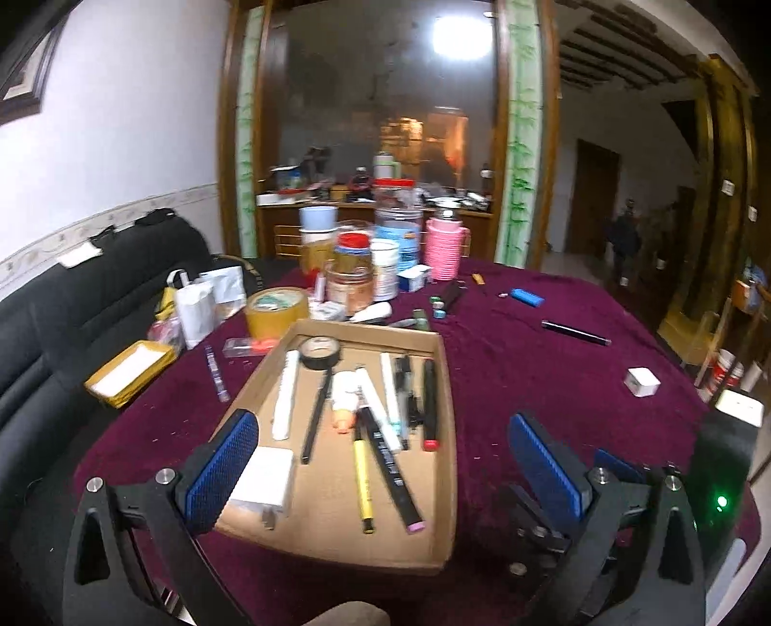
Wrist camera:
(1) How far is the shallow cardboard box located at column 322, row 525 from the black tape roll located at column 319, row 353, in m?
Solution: 0.225
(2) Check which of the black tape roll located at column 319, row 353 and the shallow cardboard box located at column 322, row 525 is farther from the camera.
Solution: black tape roll
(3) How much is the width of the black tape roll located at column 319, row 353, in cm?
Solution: 5.4
